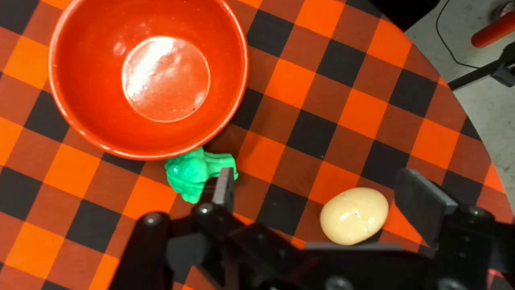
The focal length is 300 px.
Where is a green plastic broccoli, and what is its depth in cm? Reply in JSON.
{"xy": [187, 172], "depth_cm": 24.3}
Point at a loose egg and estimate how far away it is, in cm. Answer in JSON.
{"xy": [354, 216], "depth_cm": 25.0}
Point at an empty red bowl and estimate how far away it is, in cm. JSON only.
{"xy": [92, 80], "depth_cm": 27.1}
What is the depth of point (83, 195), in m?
0.286
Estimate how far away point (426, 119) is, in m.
0.305
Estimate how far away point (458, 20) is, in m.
1.021
